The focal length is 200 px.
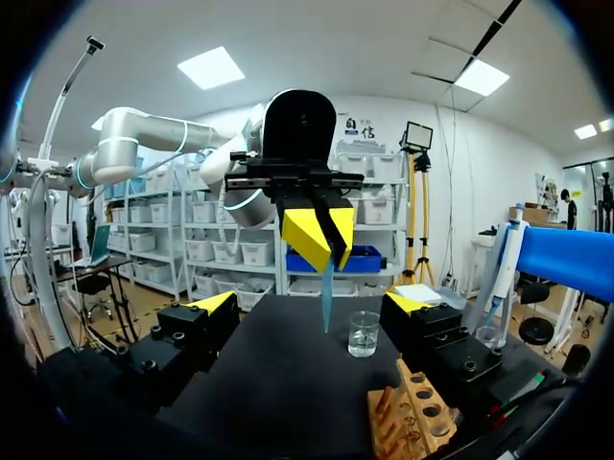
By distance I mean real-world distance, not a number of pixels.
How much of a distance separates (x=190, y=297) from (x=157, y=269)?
702 millimetres

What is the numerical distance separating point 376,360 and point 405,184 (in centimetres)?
166.9

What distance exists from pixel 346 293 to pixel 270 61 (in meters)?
2.476

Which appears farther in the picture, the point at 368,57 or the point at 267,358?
the point at 368,57

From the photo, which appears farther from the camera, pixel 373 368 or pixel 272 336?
pixel 272 336

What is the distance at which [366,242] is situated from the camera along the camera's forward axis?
7.520ft

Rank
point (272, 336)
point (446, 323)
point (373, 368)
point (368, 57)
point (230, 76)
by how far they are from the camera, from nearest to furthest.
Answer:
1. point (446, 323)
2. point (373, 368)
3. point (272, 336)
4. point (368, 57)
5. point (230, 76)

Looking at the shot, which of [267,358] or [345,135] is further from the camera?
[345,135]

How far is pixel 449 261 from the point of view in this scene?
214.5cm

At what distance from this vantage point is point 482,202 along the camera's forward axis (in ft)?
6.819

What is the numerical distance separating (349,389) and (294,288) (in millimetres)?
1736

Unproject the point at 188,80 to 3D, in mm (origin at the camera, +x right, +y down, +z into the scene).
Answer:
(-1454, -1709, 1606)

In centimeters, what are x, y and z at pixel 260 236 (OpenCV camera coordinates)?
(-59.8, 14.4, 233.9)

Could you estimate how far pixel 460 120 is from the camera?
81.76 inches

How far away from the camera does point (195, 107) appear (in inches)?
89.48

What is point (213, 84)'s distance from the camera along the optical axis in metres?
1.792

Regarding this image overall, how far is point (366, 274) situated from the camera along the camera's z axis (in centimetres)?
170.2

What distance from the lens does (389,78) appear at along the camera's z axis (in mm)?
1775

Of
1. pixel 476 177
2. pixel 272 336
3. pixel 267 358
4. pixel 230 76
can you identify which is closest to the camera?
pixel 267 358

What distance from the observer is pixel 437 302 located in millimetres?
433

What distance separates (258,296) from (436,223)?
218.6cm

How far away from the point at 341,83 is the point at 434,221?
2.042 meters

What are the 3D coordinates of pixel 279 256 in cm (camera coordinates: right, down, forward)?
(-29.3, 30.0, 185.1)
